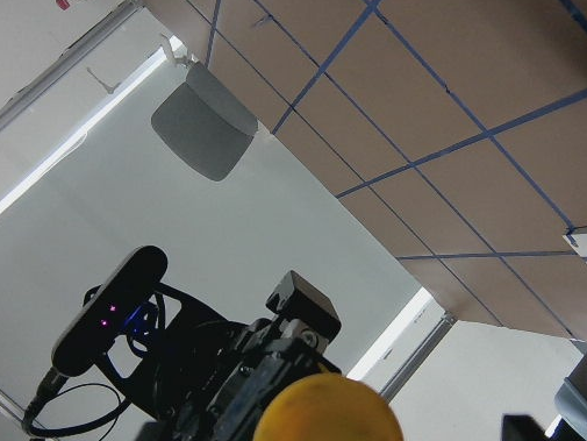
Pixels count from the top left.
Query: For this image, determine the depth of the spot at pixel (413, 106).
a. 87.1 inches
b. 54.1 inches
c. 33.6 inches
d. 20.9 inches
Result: c
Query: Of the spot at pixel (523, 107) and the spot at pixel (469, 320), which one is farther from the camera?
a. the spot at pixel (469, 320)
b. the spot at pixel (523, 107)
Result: a
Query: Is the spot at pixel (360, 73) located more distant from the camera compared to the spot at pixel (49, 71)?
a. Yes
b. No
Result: b
